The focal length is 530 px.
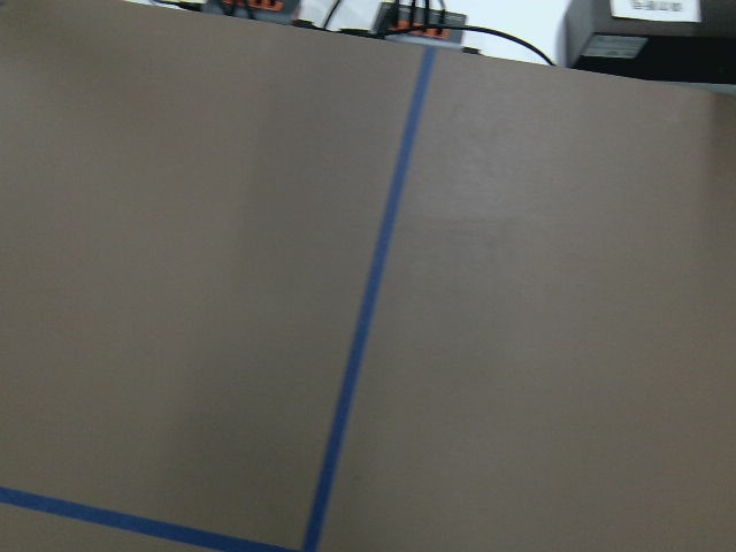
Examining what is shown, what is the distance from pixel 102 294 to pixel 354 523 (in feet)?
0.808

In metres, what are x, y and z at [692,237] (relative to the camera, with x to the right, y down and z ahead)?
(0.246, -0.028, 0.400)

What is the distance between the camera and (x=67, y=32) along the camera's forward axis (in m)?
0.451

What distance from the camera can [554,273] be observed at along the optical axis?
395 mm

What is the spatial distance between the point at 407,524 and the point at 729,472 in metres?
0.224

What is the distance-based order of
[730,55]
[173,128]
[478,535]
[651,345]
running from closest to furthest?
[478,535] → [651,345] → [173,128] → [730,55]

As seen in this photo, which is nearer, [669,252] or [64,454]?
[64,454]

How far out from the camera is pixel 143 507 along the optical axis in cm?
36.0

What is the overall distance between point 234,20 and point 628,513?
486 millimetres

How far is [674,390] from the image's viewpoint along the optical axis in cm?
37.4

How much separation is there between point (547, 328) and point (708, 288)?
12.5cm

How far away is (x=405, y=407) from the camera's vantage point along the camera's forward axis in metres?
0.374

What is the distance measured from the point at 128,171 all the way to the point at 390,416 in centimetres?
27.8

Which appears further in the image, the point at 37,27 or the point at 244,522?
the point at 37,27

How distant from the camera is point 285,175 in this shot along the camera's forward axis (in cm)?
41.7

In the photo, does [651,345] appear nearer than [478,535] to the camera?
No

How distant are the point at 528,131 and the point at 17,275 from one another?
0.410m

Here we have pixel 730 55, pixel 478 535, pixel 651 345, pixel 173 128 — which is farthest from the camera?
pixel 730 55

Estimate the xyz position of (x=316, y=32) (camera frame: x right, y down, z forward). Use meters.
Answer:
(-0.043, -0.204, 0.447)

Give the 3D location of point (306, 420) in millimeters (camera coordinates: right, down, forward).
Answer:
(-43, 103, 373)

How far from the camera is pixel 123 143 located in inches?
16.74

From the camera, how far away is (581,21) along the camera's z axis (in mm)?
508

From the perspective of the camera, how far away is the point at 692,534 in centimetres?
35.2
